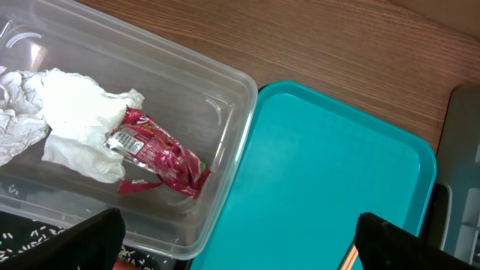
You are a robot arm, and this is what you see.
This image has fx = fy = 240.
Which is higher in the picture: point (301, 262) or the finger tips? the finger tips
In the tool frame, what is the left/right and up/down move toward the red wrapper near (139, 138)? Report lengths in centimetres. left 10, then down 4
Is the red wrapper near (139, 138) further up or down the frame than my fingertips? up
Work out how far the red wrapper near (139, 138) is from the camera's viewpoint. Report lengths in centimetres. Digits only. 25
